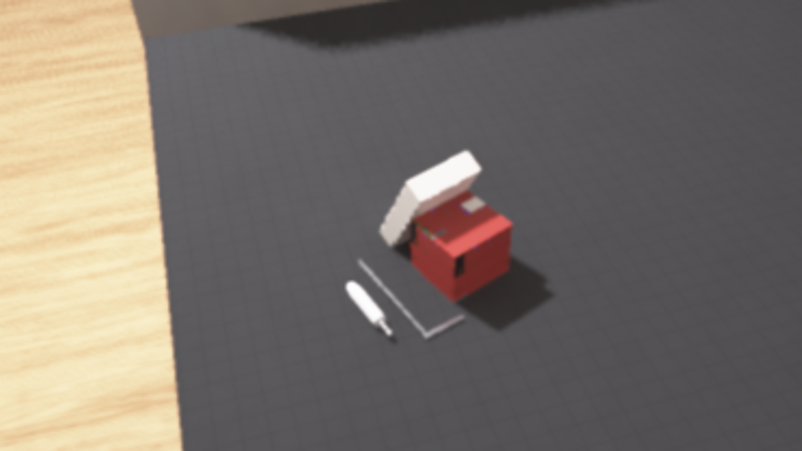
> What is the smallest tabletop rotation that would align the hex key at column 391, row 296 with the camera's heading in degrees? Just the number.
31
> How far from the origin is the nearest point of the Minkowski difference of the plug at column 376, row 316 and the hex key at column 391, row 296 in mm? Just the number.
13
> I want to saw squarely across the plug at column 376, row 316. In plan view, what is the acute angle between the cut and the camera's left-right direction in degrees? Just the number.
30
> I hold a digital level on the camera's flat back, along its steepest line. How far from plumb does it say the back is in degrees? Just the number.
42
